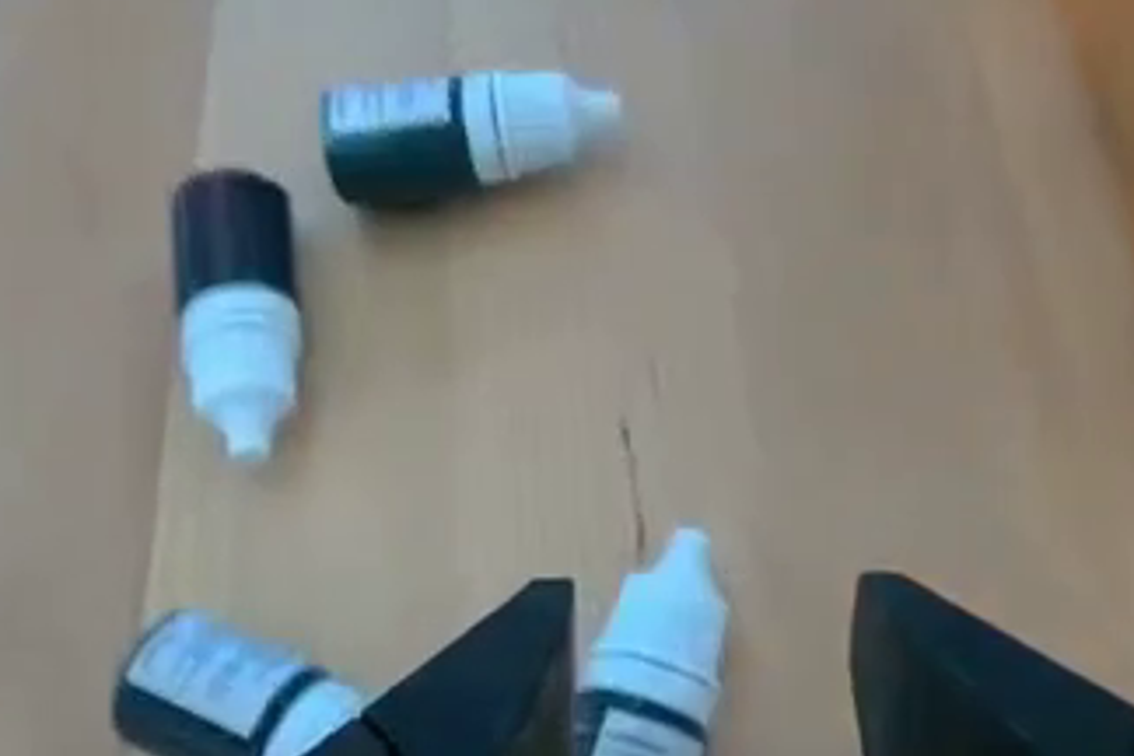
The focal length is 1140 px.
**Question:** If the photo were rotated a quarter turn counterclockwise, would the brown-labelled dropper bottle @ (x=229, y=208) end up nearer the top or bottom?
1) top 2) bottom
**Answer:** 2

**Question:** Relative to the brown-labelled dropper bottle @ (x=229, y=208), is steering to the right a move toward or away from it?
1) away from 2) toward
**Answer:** 1

